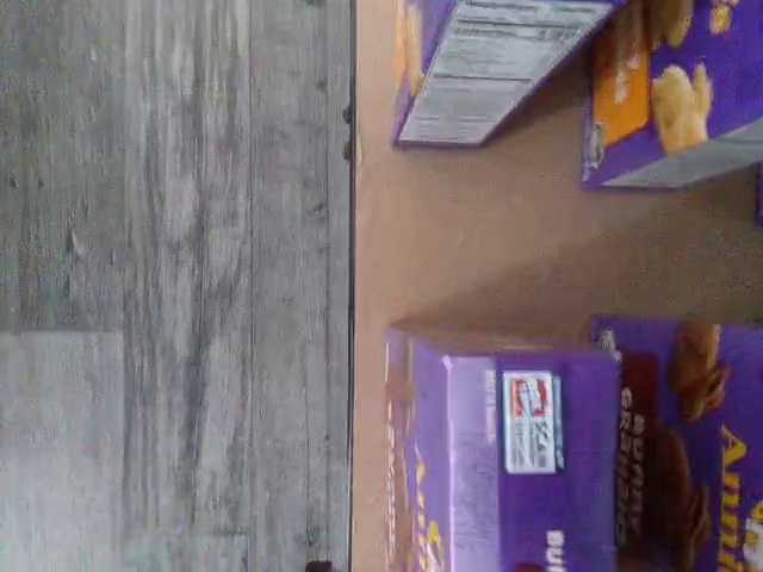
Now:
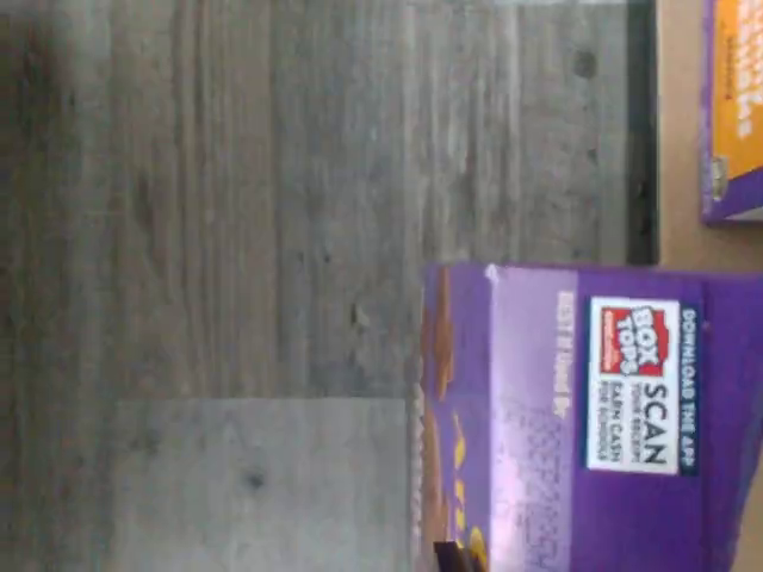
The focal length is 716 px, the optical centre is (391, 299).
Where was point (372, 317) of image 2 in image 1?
[89, 245]
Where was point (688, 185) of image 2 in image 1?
[381, 107]
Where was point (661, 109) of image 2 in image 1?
[356, 29]
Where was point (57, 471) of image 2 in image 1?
out of view
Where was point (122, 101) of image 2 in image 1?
out of view
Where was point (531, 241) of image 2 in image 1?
[259, 170]
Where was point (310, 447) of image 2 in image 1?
[21, 381]
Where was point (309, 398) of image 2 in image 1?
[20, 330]
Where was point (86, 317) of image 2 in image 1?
out of view
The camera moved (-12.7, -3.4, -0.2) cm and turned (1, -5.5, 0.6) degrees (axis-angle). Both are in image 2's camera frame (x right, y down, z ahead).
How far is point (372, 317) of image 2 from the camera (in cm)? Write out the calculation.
In image 1: (89, 245)
Lens distortion: small
Without the rotation = (89, 245) rotated by (-1, 5.5, -0.6) degrees = (167, 262)
Parallax in x = 167 - 372 = -205 px
Pixels from centre = 167 - 391 = -224 px
Depth = (focal length * move right - pixels from centre * move ahead) / parallax = (716 * (-12.7) - (-224) * (-0.2)) / (-205) = (-9093.2 - 44.8) / (-205) = -9138 / (-205) = 44.6 cm
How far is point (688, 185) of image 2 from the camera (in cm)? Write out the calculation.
In image 1: (381, 107)
Lens distortion: small
Without the rotation = (381, 107) rotated by (-1, 5.5, -0.6) degrees = (448, 120)
Parallax in x = 448 - 688 = -240 px
Pixels from centre = 448 - 391 = 57 px
Depth = (focal length * move right - pixels from centre * move ahead) / parallax = (716 * (-12.7) - 57 * (-0.2)) / (-240) = (-9093.2 - (-11.4)) / (-240) = -9081.8 / (-240) = 37.8 cm
